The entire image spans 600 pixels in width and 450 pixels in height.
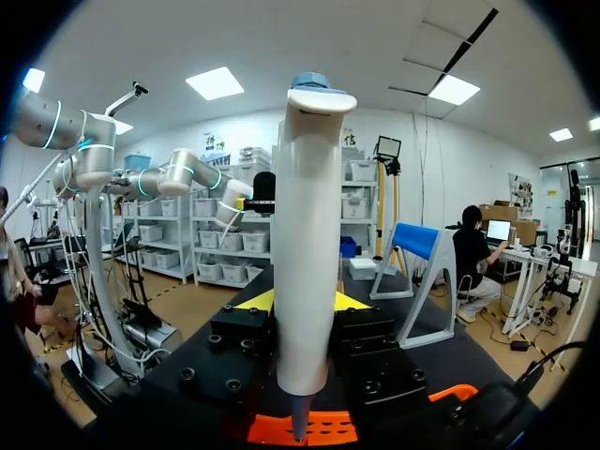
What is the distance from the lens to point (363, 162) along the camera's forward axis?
207.2 centimetres

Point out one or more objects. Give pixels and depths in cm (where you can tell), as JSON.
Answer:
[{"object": "bin", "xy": [323, 430]}, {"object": "pipette", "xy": [305, 235], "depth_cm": 8.4}]

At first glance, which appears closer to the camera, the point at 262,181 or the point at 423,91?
the point at 262,181

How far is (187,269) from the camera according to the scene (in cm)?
256.2

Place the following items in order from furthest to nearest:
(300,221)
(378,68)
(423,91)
(423,91) → (378,68) → (300,221)

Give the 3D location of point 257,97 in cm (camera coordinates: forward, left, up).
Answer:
(235.9, 65.2, 169.8)

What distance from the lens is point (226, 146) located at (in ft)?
9.169

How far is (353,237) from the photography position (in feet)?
8.764

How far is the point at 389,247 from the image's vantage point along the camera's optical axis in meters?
0.600

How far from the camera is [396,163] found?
202.6cm

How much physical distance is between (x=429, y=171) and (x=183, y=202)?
373.0cm

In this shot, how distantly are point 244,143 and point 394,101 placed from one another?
7.615ft

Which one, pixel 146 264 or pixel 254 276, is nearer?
pixel 254 276

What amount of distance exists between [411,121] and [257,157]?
237.5 cm

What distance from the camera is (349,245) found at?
208.5 cm

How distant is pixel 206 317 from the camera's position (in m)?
1.631

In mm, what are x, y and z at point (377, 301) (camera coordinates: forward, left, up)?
(596, -249, -280)

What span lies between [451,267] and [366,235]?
7.870ft
